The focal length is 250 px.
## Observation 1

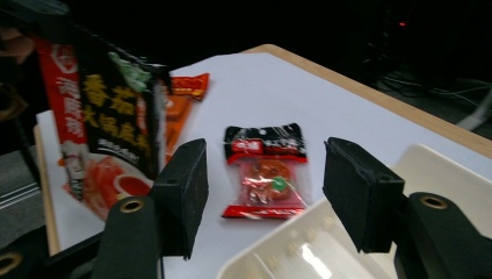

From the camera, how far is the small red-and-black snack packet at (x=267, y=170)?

31.9 cm

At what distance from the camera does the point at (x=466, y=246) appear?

5.0 cm

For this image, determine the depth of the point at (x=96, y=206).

26.9 cm

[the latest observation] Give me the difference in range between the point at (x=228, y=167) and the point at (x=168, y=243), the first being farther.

28.0 cm

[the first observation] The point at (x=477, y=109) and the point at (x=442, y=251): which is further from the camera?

the point at (x=477, y=109)

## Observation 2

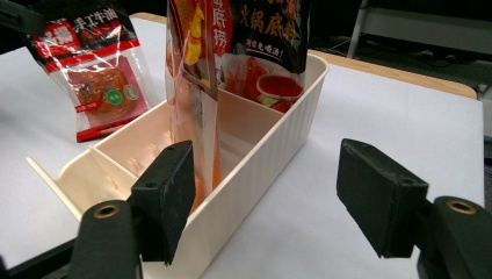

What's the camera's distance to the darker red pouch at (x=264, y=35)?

21.3 cm

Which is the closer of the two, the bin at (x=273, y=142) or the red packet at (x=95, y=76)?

the bin

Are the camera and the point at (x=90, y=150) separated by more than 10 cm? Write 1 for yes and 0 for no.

1

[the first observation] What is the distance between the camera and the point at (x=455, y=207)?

6.2 cm

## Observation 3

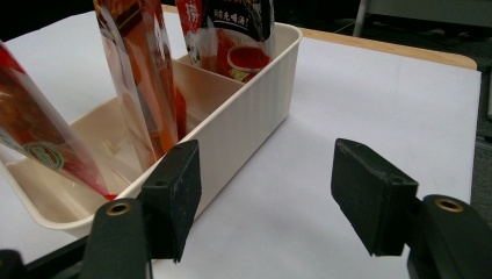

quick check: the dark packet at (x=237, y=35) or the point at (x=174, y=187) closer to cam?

the point at (x=174, y=187)

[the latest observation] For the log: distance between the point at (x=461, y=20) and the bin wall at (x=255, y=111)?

170.7 cm

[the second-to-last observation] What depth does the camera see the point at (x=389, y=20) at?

148.3 cm

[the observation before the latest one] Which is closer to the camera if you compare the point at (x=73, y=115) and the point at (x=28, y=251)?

the point at (x=28, y=251)

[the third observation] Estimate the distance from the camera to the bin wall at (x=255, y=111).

20.3 cm

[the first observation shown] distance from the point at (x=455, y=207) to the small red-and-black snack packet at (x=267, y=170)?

26.0 cm

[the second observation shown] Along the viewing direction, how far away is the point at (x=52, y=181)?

14.4 cm

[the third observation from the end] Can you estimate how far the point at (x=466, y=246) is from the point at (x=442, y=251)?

0.6 cm

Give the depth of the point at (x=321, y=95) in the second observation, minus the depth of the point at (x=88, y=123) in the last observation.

13.0 cm

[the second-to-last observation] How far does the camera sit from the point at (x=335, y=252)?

20.4 cm

